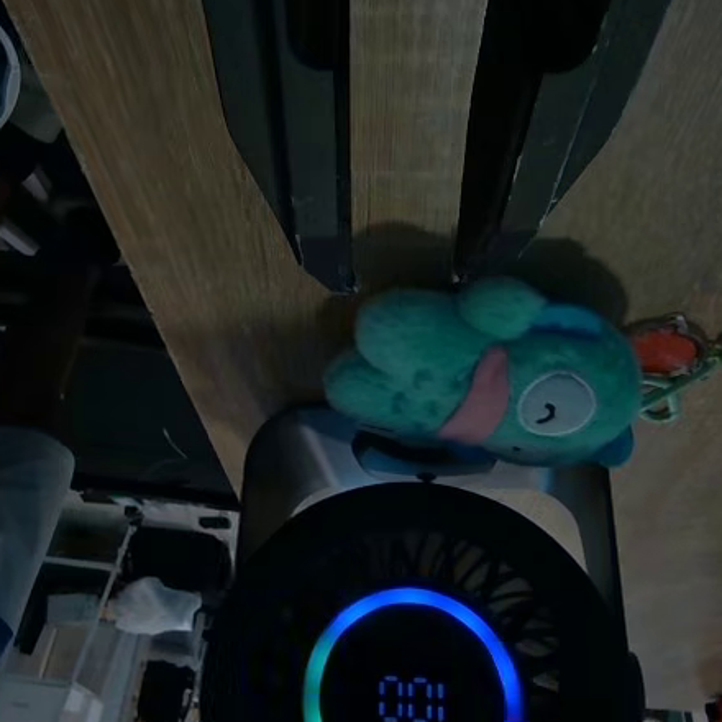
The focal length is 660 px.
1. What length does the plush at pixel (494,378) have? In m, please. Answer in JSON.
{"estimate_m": 0.092}
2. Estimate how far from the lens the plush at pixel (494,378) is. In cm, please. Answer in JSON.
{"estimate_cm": 19.7}
